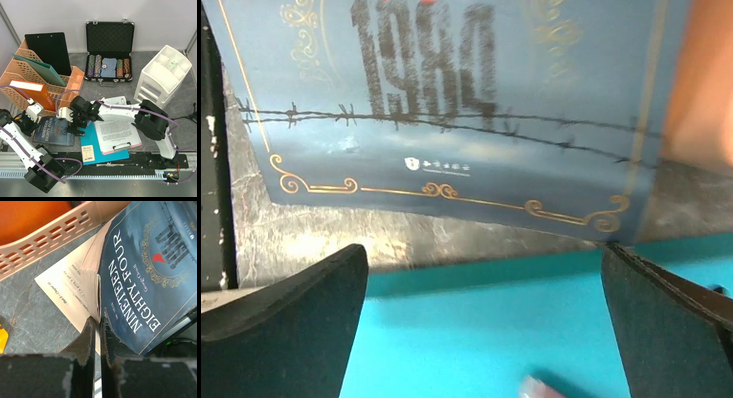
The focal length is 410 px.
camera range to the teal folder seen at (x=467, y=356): 17.2 centimeters
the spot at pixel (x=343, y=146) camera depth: 15.1 centimeters
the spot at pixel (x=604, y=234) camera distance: 15.0 centimeters
